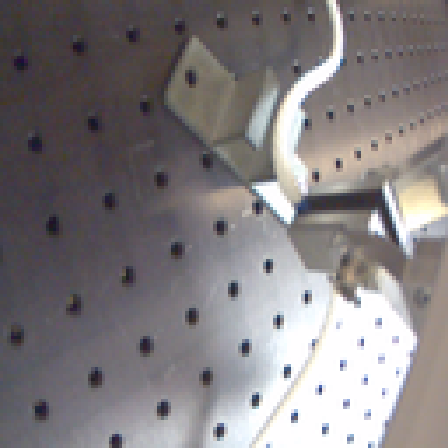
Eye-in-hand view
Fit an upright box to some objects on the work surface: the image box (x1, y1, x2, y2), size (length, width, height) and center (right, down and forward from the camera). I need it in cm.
metal angle bracket: [164, 38, 294, 220], [8.4, 3.1, 2.9], [1.5, -3.3, 17.1] cm

